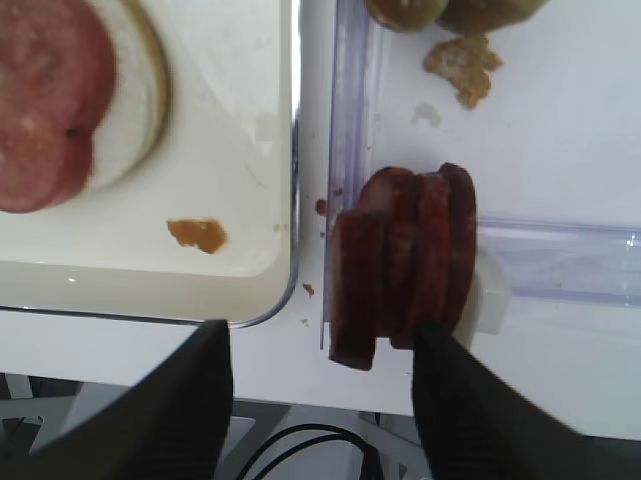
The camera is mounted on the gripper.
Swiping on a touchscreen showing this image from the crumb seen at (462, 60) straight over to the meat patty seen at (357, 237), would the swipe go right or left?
left
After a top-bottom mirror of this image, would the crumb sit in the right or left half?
right
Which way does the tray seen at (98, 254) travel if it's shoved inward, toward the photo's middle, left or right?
right
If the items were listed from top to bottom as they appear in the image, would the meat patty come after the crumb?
yes
